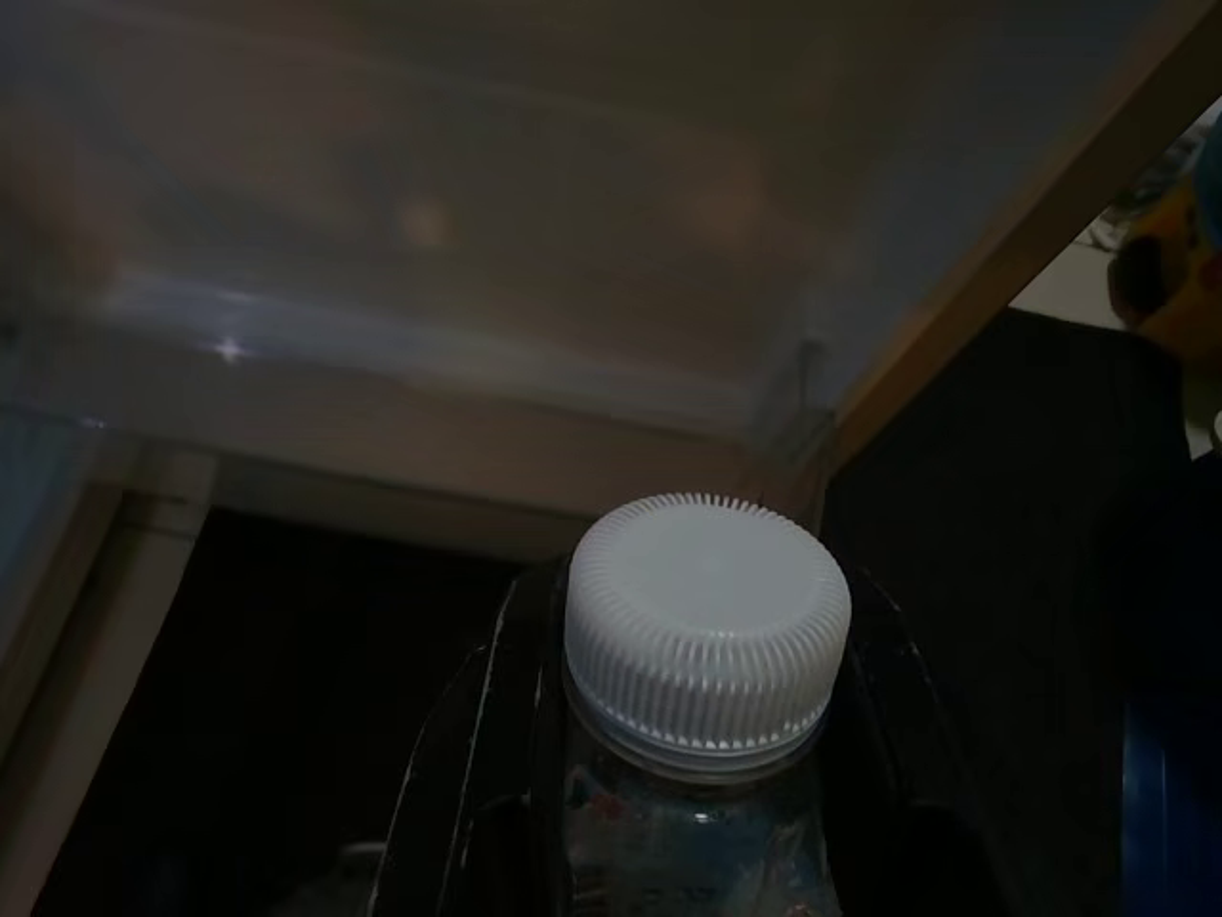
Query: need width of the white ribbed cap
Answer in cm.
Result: 2.6 centimetres
